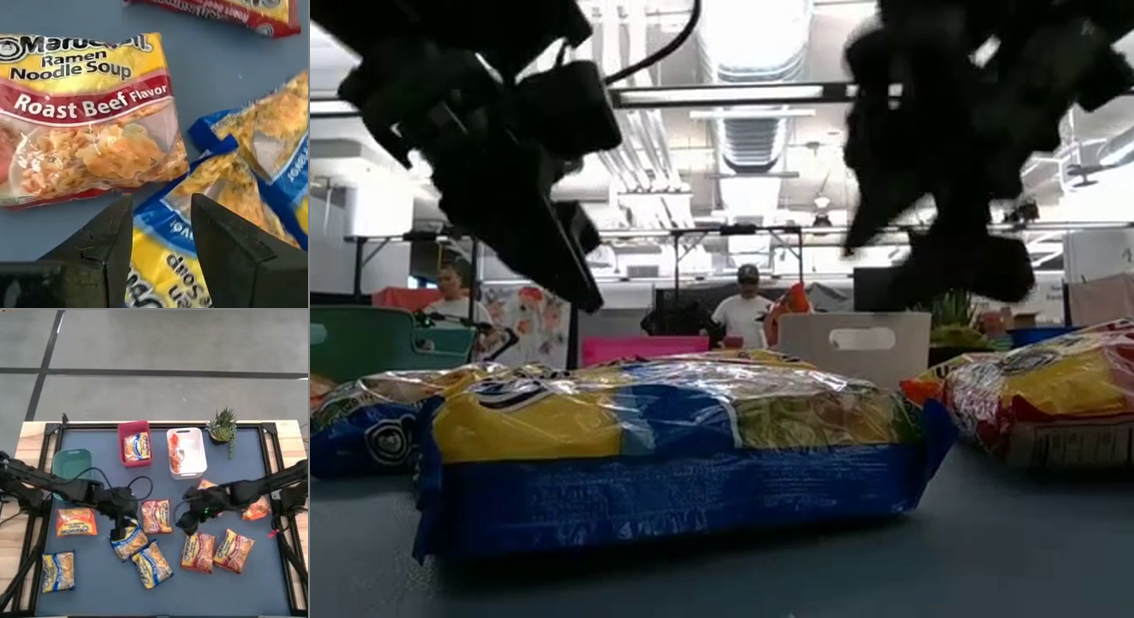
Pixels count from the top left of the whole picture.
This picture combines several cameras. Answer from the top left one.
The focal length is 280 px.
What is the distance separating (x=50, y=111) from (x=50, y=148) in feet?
0.06

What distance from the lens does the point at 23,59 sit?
149mm

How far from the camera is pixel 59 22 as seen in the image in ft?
0.66

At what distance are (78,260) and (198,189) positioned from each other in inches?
4.08

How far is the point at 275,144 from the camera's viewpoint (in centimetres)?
18.0

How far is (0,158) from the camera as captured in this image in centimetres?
13.2

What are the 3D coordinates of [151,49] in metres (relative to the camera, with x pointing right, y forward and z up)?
(-0.002, 0.171, 0.064)

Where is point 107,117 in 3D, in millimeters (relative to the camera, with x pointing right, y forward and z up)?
(-25, 145, 19)

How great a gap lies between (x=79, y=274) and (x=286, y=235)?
0.508ft

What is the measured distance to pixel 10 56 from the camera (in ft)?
0.48

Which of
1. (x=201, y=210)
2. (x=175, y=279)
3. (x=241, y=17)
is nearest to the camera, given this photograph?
(x=201, y=210)

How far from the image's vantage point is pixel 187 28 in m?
0.23

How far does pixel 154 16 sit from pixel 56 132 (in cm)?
14.5

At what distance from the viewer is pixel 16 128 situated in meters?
0.14

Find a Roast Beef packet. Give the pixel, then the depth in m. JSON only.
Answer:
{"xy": [62, 116], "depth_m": 0.140}

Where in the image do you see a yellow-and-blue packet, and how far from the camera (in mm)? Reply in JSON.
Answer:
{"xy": [173, 248], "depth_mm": 139}

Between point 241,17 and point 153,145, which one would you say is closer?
point 153,145

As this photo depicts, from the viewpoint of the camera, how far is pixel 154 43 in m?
0.17

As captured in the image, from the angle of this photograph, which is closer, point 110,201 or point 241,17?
point 110,201
